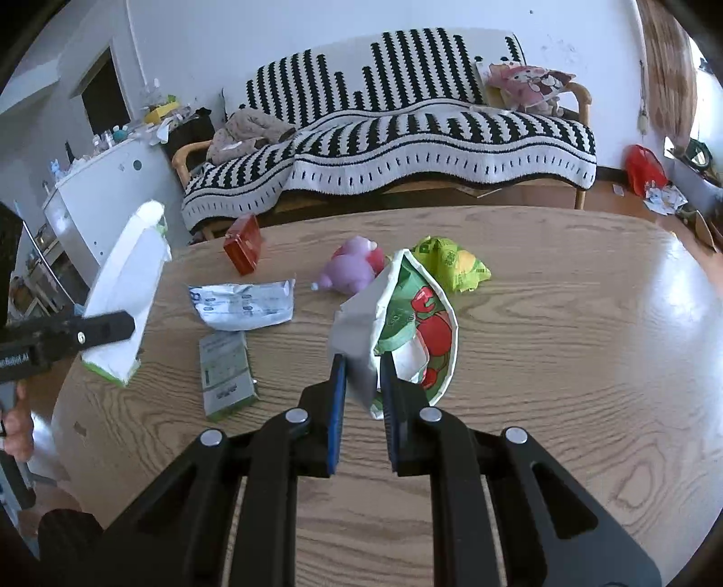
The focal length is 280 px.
<question>how far the wooden worktop @ (565, 316) from point (342, 164)
(Unit: centimetres) No need to be exact. Reply in plain English.</question>
<answer>Measured in 3D, the distance from the wooden worktop @ (565, 316) to point (342, 164) is 77 centimeters.</answer>
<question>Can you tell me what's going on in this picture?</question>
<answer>A black gripper reaches over a round wood-grain table holding an open bag, a purple toy and several small packages, while another gripper is partly visible at the left and a bench draped in a black-and-white patterned cover stands behind.</answer>
<question>what is distance of the wooden worktop @ (565, 316) to the camera
(Unit: centimetres) No need to be exact. Reply in plain English.</question>
<answer>The depth of the wooden worktop @ (565, 316) is 21 centimeters.</answer>
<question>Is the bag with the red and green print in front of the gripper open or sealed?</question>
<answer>It is open, with its mouth facing the camera.</answer>
<question>Which is closest to the camera between point (363, 462) and point (342, 164)? Reply in plain English.</question>
<answer>Out of point (363, 462) and point (342, 164), closest to the camera is point (363, 462).</answer>
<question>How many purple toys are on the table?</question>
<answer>There is one purple toy on the table.</answer>
